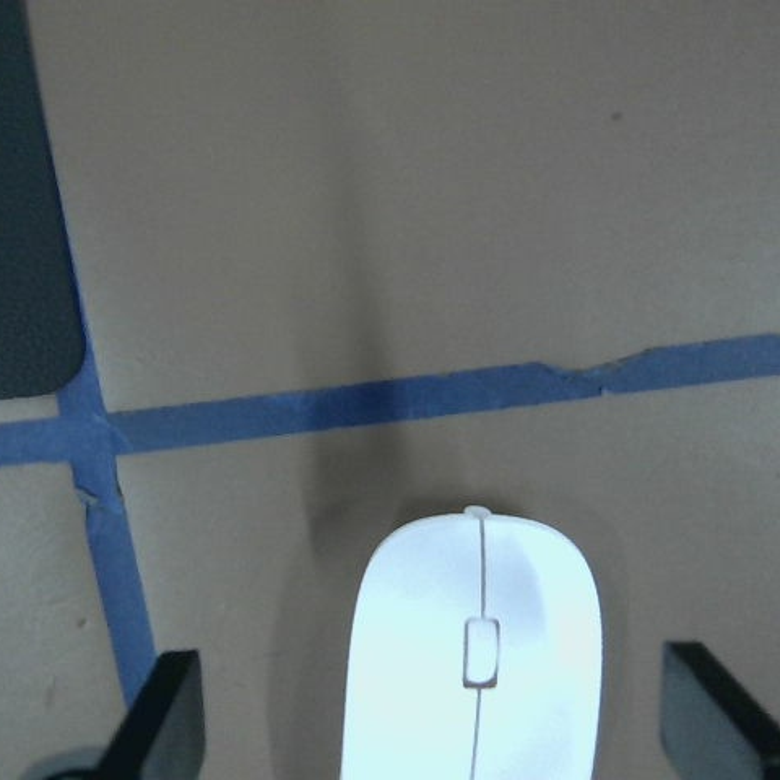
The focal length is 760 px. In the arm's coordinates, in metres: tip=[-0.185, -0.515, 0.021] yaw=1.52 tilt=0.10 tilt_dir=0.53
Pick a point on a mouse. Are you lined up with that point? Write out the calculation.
Mouse: pixel (473, 673)
Spot straight below the gripper: (423, 651)
Offset right in the picture ≈ 0.010 m
Offset up in the picture ≈ -0.004 m
Picture right, in the arm's axes = (cos(yaw), sin(yaw)) = (cos(1.52), sin(1.52)) = (0.051, 0.999)
Picture up, in the arm's axes = (-sin(yaw), cos(yaw)) = (-0.999, 0.051)
Move = offset right · picture right + offset up · picture up = 0.010 · (0.051, 0.999) + (-0.004) · (-0.999, 0.051) = (0.005, 0.010) m
Goal = tip + move = (-0.185, -0.515) + (0.005, 0.010) = (-0.180, -0.505) m
Length of the move = √(0.005² + 0.010²) = 0.011 m
Lined up (within 0.02 m)? 0.011 < 0.02, so yes
